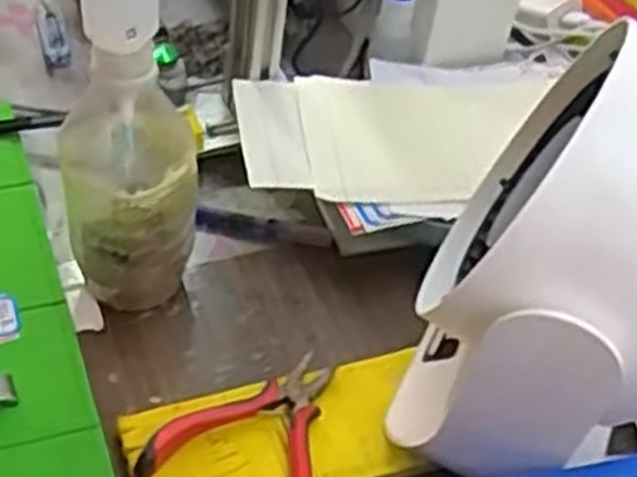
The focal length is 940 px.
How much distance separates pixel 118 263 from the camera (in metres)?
0.51

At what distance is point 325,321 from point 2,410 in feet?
0.63

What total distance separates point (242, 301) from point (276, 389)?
8.6cm

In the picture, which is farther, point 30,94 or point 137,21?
point 30,94

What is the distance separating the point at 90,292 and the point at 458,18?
0.969 ft

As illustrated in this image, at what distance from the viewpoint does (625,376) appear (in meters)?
0.37

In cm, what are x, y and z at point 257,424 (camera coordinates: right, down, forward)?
(-3.1, 9.3, 47.3)

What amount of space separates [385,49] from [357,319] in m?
0.21

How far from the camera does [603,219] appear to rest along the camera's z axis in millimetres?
349

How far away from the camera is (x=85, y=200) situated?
50.1 cm

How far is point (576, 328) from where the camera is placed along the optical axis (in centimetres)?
36.0

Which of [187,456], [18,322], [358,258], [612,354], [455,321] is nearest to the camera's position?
[612,354]

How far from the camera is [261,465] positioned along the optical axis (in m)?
0.46

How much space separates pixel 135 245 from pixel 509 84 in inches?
11.30

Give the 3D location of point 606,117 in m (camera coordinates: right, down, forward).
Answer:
(0.099, -0.043, 0.352)

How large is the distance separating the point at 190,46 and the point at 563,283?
1.406ft

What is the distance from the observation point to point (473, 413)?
1.353 feet

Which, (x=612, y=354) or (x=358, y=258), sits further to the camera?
(x=358, y=258)

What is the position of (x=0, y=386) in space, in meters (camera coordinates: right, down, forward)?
(-0.162, 0.076, 0.462)

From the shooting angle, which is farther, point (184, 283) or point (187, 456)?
point (184, 283)

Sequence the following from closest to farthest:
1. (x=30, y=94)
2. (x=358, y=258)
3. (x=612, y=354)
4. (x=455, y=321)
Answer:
(x=612, y=354), (x=455, y=321), (x=358, y=258), (x=30, y=94)

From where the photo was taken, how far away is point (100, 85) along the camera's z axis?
0.46 meters

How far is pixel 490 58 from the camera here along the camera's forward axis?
2.220 feet
